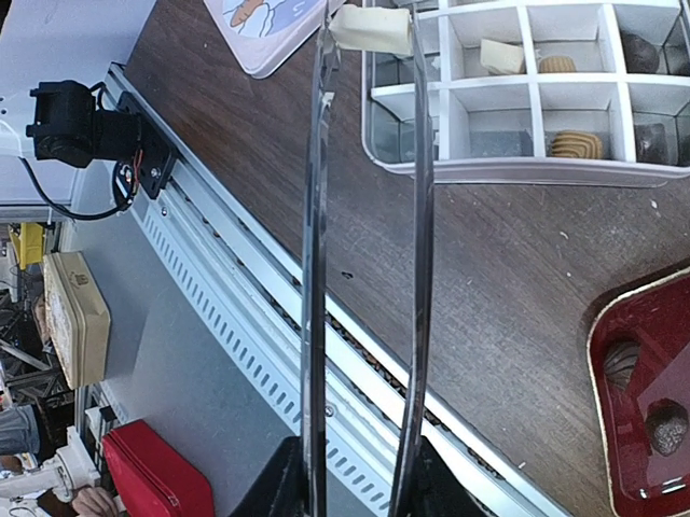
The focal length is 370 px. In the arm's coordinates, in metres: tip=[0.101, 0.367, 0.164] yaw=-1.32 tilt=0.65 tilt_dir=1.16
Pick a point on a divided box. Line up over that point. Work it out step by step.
Divided box: at (518, 167)
Spot straight below the gripper: (477, 333)
Error right in the image: about 0.031 m
Error up in the image: about 0.094 m
Image right, in the arm's axes = (cos(yaw), sin(yaw)) = (cos(-1.32), sin(-1.32)) = (0.248, -0.969)
Image up, in the arm's axes = (-sin(yaw), cos(yaw)) = (0.969, 0.248)
Move = error right * image right + error up * image up = 0.031 * (0.248, -0.969) + 0.094 * (0.969, 0.248) = (0.099, -0.007) m
Target = tip + move = (0.101, 0.367) + (0.099, -0.007) = (0.200, 0.360) m
Length of the move = sqrt(0.099^2 + (-0.007)^2) = 0.099 m
Lined up before moving (within 0.02 m)? 0.099 >= 0.02, so no
